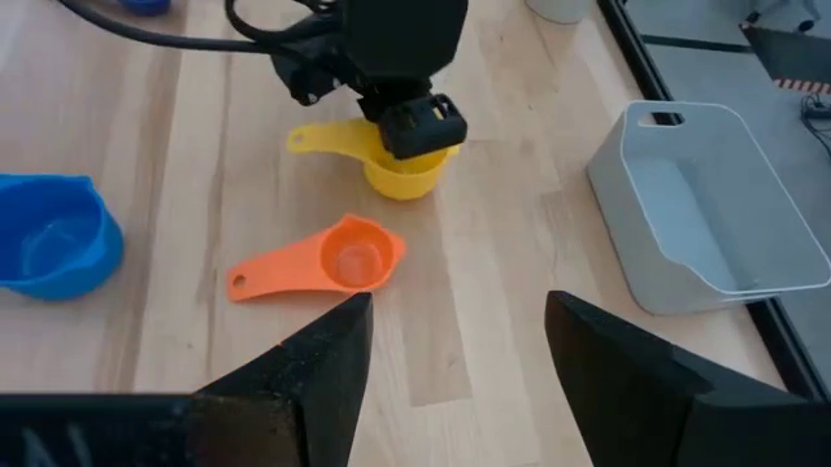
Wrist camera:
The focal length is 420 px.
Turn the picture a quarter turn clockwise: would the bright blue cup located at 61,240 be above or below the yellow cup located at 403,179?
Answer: above
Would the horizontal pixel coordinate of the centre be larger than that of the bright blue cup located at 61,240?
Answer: yes
